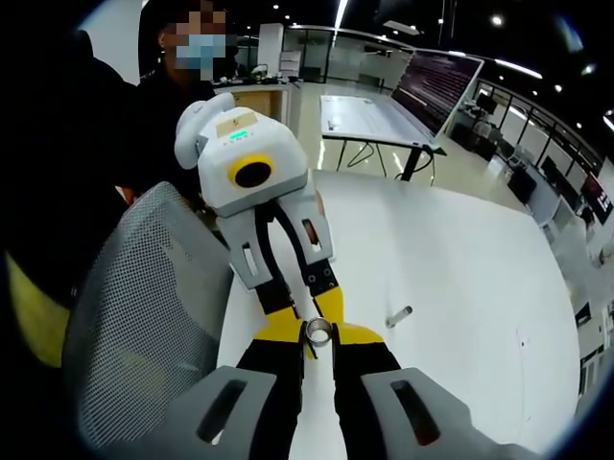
Q1. For this image, determine the depth of the point at <474, 177>.
A1. The depth is 2511 mm.

Q2. Can you tell if the point at <442, 200> is closer to the camera than the point at <332, 300>? (Y/N)
A2. N.

Q3. Which one is more distant from the lens: the point at <185, 323> or the point at <284, 202>?
A3. The point at <185, 323> is further.

Q4. how far away is the point at <330, 190> from the camera in this shot
A4. It's 449 mm away.

Q5. how far away is the point at <332, 300> from the point at <442, 200>
A5. roughly 500 mm

Q6. What distance separates the point at <470, 273> from the camera?
A6. 328 mm.

